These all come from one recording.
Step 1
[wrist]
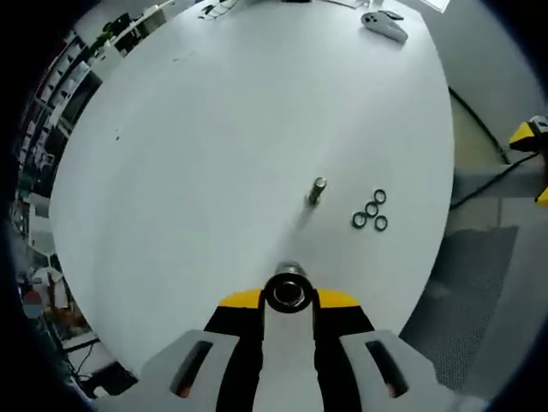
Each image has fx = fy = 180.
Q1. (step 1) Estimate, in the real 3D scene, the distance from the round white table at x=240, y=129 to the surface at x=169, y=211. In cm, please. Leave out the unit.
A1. 14.2

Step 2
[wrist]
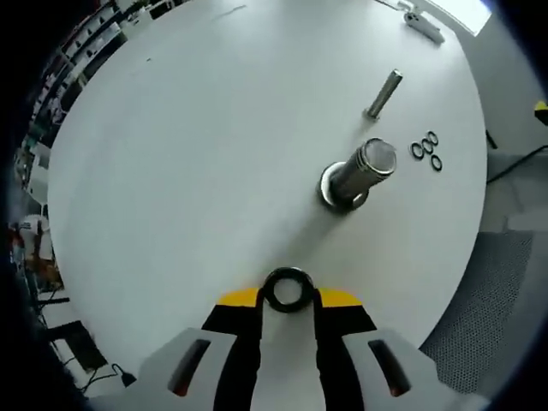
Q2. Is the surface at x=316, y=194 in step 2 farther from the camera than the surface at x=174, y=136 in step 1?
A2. no

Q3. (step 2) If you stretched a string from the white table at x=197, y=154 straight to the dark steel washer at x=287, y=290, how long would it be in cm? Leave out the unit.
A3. 13.4

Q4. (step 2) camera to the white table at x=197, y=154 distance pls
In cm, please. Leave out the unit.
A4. 14.1

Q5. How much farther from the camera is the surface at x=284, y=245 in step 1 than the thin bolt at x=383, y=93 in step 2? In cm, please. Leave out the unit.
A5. 8.4

